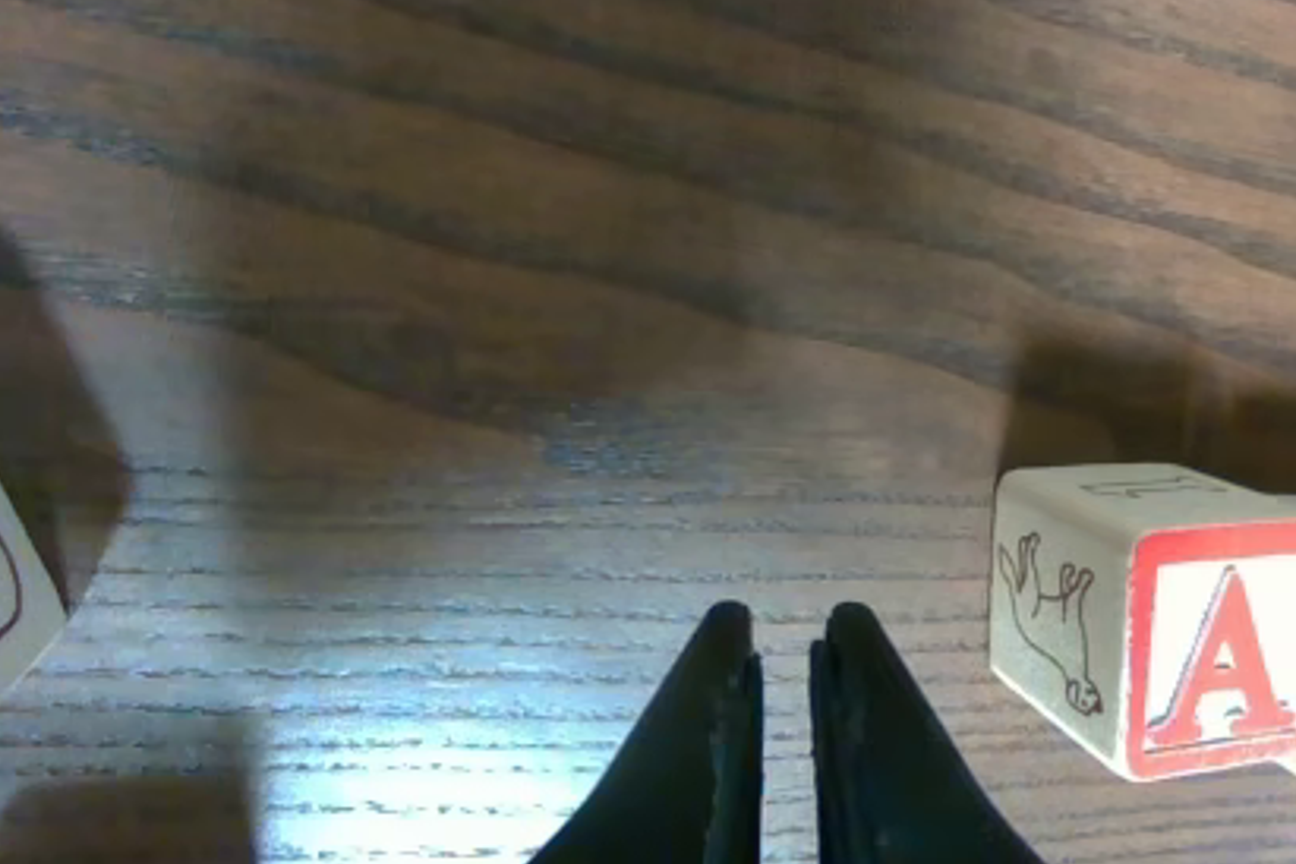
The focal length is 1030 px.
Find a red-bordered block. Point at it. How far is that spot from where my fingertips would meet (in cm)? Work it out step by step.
Where the fingertips would meet: pixel (770, 667), depth ≈ 9.5 cm
Red-bordered block: pixel (1231, 584), depth ≈ 11.6 cm
Ahead = object depth - fingertip depth = 11.6 - 9.5 = 2.1 cm
Right of the fingertips ≈ 5.2 cm
Down from the fingertips ≈ -0.2 cm
Distance = √(ahead² + right² + down²) = √(2.1² + 5.2² + (-0.2)²) = 5.6 cm
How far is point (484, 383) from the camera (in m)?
0.117
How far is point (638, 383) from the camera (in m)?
0.123
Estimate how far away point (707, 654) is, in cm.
8.3
